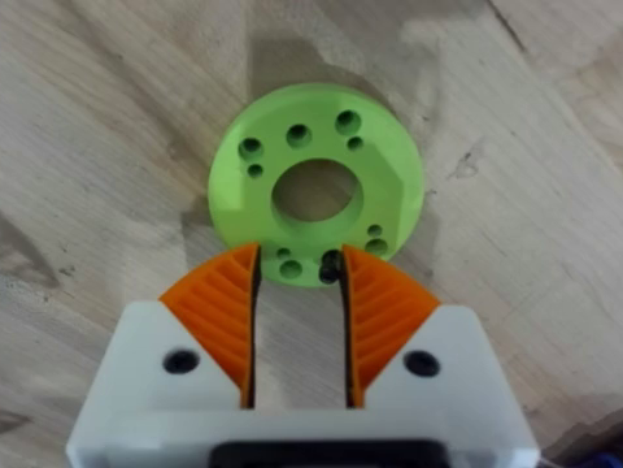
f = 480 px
**Question:** Distance of the surface at (223, 349) from the lens, in centimeters?
**Answer:** 13.6cm, roughly.

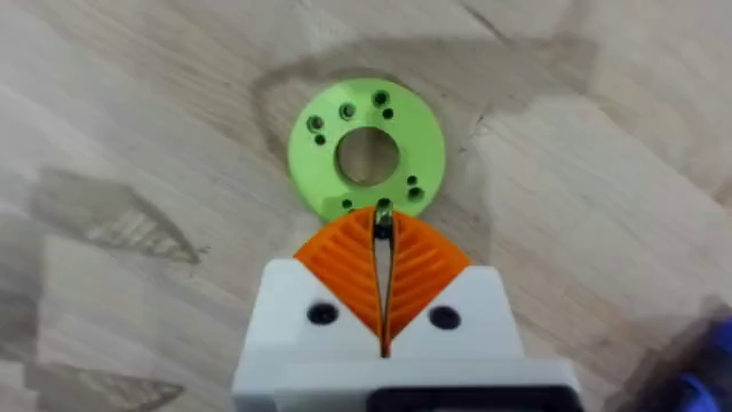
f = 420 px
**Question:** Distance of the surface at (570, 314) from the lens, in centimeters?
**Answer:** 26.3cm, roughly.

